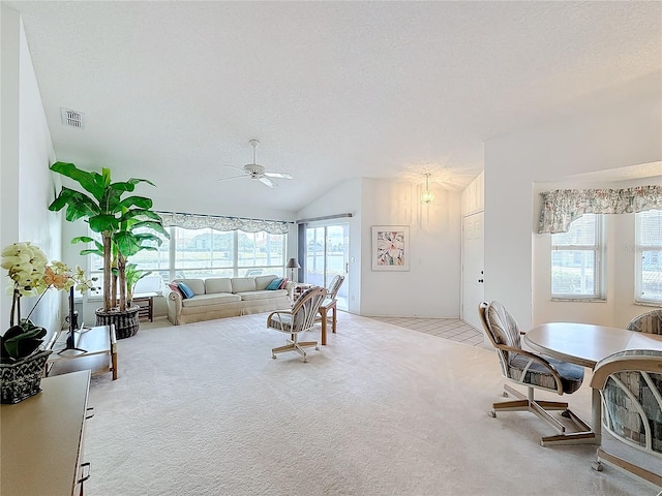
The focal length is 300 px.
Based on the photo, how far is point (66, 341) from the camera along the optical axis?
10.7ft

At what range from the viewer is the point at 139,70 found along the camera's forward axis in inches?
117

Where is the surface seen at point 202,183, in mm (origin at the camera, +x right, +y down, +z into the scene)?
(-2604, -1307, 6027)

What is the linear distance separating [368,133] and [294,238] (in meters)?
4.68

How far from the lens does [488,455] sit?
6.70 feet

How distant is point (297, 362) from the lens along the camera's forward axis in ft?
12.2

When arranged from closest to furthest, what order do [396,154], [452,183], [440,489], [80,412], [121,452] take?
[80,412]
[440,489]
[121,452]
[396,154]
[452,183]

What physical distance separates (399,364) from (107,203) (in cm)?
459

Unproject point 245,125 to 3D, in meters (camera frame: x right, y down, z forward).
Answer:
(-1.18, -1.69, 4.12)

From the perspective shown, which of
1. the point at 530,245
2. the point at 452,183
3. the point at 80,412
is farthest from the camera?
the point at 452,183

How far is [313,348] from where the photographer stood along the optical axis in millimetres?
4219

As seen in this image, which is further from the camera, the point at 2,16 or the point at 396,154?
the point at 396,154

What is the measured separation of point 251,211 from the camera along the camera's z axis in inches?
305

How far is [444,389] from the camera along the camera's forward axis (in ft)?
9.83

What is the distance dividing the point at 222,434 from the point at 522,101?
14.0ft

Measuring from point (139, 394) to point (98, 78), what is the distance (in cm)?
319

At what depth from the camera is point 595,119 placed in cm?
333

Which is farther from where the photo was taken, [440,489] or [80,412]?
[440,489]

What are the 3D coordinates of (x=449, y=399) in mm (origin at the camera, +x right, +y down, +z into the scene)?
(1110, 1420, 2793)

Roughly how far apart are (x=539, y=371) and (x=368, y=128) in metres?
3.39

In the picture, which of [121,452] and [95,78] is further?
[95,78]

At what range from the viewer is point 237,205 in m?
7.43

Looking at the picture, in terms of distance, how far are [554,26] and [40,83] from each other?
186 inches
